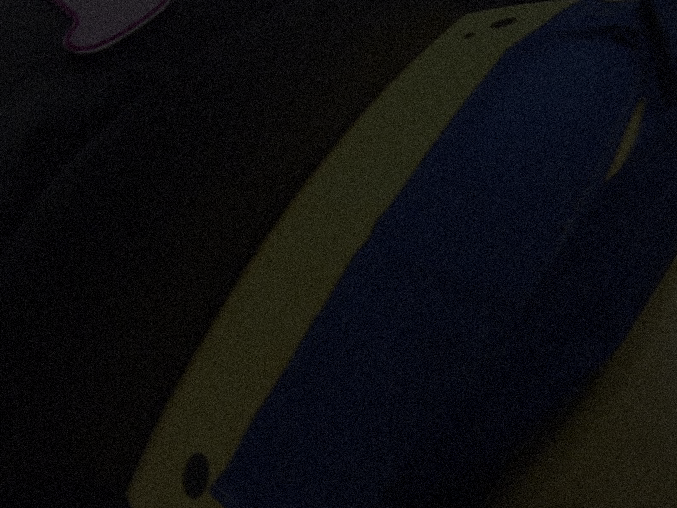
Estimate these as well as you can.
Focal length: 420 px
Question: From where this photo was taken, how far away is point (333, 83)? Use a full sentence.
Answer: In this image, the depth of point (333, 83) is roughly 47.4 cm.

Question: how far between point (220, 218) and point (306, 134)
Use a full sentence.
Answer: The distance separating point (220, 218) and point (306, 134) is roughly 15.3 cm.

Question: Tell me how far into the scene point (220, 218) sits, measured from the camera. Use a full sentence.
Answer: From the viewpoint of this photo, point (220, 218) is 41.8 cm away.

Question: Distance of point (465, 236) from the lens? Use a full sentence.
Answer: In camera coordinates, point (465, 236) has a depth of 29.5 cm.

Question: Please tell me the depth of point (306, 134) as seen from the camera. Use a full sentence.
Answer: The scene depth at point (306, 134) is 47.2 cm.

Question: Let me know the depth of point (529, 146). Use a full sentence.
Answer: The estimated depth of point (529, 146) from the camera is 31.2 cm.

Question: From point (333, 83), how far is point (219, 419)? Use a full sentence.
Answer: The distance separating point (333, 83) and point (219, 419) is roughly 45.0 cm.

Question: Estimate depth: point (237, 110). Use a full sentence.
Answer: Point (237, 110) appears at a camera distance of 39.0 cm.

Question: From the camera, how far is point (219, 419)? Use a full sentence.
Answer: The camera is separated from point (219, 419) by 35.9 cm.

